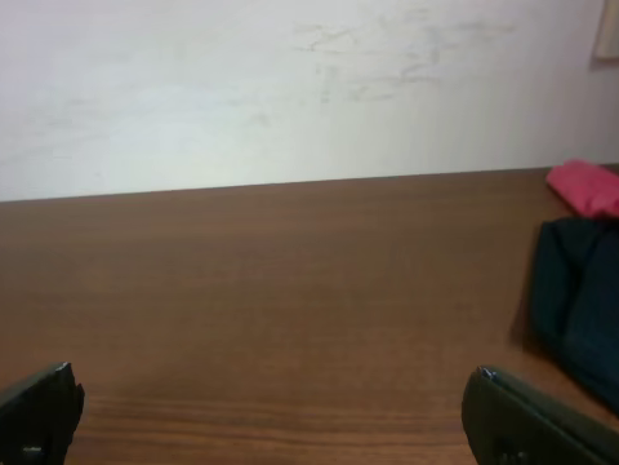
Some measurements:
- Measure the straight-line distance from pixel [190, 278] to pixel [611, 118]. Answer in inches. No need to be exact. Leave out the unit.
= 23
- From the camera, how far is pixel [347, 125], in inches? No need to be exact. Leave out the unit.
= 23
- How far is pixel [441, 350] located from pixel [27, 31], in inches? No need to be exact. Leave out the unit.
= 25
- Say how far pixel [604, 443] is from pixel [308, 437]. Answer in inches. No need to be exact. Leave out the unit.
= 9
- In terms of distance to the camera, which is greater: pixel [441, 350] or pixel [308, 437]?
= pixel [441, 350]
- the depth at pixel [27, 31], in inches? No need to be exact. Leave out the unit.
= 21
